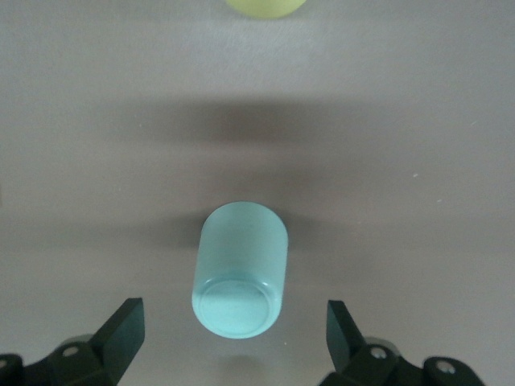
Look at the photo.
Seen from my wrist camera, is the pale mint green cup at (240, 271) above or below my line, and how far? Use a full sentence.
Seen from the wrist camera, the pale mint green cup at (240, 271) sits off the gripper axis vertically, at 1.0 centimeters up.
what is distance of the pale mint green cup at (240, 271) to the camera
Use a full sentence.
Along the camera's viewing axis, the pale mint green cup at (240, 271) is 18.8 centimeters out.
